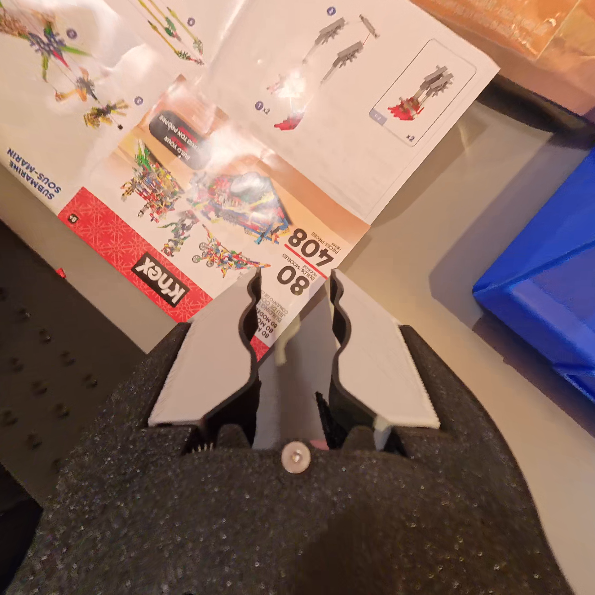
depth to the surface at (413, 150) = 0.182 m
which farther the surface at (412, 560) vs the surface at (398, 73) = The surface at (398, 73)
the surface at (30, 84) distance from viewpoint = 0.206 m
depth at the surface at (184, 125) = 0.197 m
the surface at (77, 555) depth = 0.039 m
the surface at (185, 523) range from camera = 0.042 m
